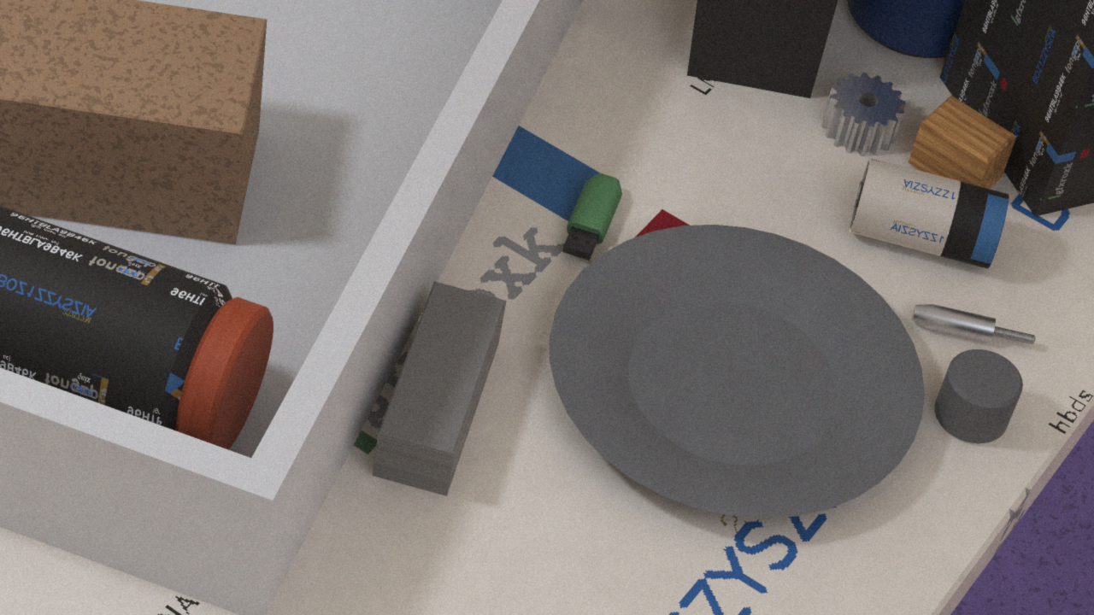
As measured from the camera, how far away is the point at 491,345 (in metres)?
1.066

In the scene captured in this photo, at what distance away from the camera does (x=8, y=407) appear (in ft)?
3.141

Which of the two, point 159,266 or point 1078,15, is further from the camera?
point 1078,15

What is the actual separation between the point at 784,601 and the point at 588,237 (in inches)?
7.42

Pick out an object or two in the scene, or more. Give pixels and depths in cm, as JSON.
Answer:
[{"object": "gear", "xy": [863, 114], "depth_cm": 119.2}, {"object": "block", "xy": [961, 145], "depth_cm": 117.4}]

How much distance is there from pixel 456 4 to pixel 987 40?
237 mm

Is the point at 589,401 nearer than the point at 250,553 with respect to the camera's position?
No

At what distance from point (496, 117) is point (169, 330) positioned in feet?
0.631

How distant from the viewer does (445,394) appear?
104.6 cm

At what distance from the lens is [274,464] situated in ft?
3.131

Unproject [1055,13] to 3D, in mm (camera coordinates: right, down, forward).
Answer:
(213, -123, 1139)

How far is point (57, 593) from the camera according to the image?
99.7cm

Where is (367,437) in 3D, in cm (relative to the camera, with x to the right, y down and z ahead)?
(-7.0, 5.1, 106.3)

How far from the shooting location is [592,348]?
1.093 meters

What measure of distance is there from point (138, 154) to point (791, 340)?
0.903ft

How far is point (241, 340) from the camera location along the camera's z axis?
1001 mm

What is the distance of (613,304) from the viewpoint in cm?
111.0

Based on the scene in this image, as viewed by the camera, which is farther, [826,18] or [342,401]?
[826,18]
